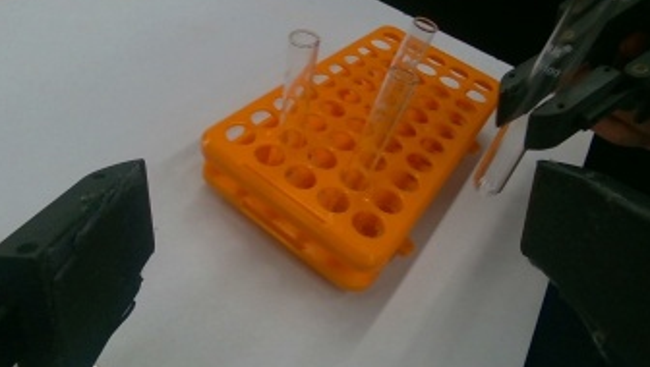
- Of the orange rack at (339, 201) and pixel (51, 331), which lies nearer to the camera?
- Pixel (51, 331)
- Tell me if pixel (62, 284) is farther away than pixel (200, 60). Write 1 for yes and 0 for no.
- 0
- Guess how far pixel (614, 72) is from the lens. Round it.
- Approximately 18 cm
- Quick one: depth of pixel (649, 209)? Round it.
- Approximately 7 cm
